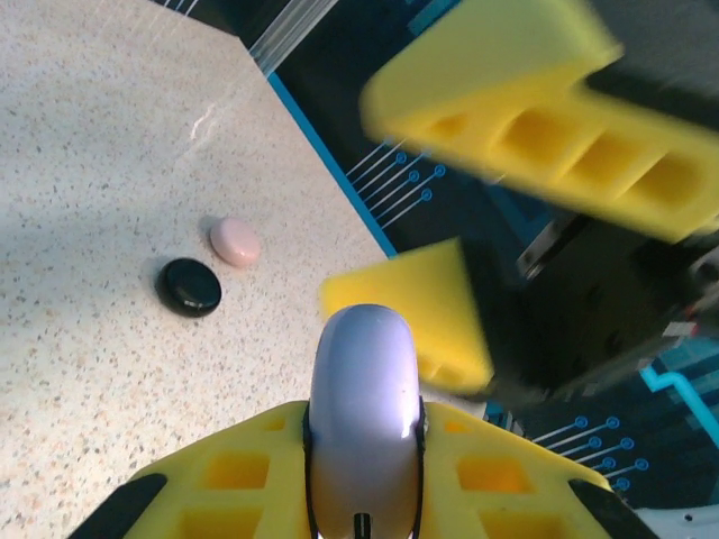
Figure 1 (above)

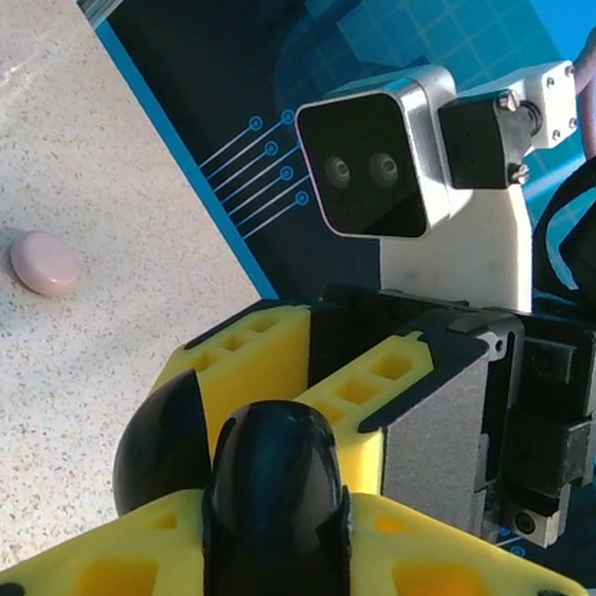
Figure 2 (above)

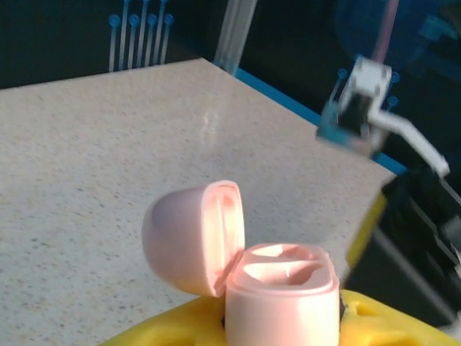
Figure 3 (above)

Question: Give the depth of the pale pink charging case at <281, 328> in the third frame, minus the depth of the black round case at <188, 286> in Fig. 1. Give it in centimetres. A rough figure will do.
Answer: -26 centimeters

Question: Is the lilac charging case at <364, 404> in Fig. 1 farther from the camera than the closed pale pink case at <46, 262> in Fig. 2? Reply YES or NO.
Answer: NO

